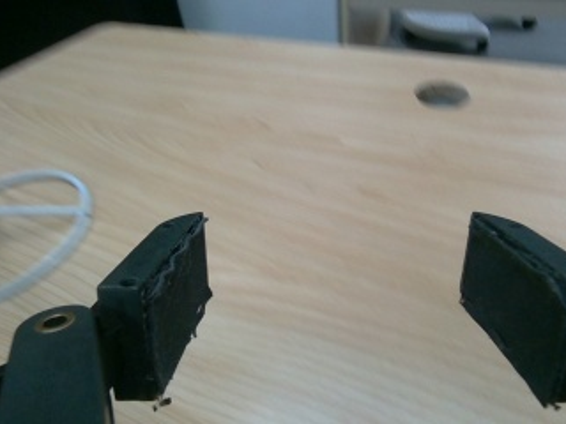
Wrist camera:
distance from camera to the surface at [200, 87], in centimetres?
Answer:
roughly 42.8 cm
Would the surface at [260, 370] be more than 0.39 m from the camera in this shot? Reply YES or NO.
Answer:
NO
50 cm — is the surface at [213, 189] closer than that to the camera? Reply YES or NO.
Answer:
YES
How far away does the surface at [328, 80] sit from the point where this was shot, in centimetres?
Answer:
roughly 40.8 cm
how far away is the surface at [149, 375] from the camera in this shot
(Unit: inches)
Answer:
roughly 2.8 in
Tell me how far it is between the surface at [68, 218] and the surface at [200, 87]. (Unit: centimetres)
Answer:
roughly 20.5 cm
